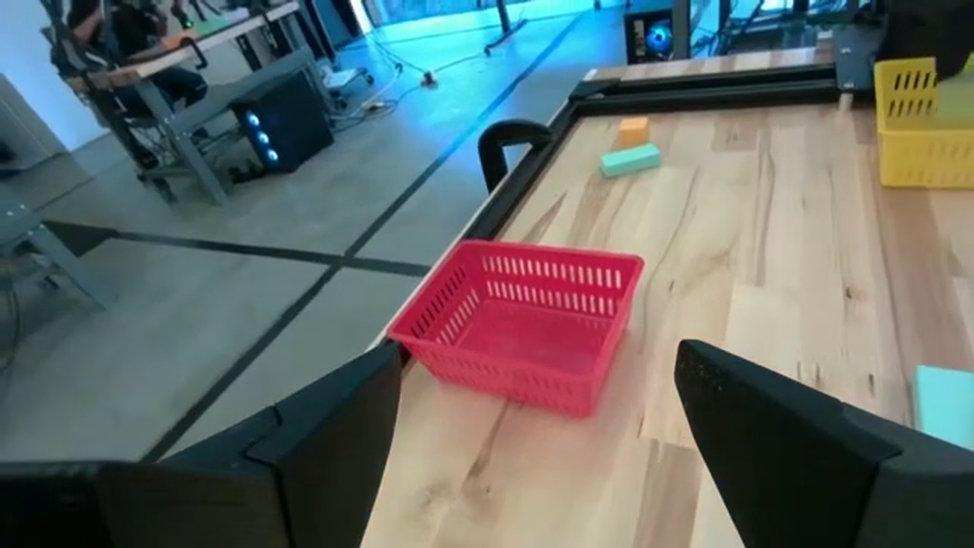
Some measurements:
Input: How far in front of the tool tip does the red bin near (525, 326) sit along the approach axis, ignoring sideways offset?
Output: 10.4in
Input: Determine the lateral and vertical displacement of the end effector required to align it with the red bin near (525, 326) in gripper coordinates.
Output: 0.6in right / 4.5in down
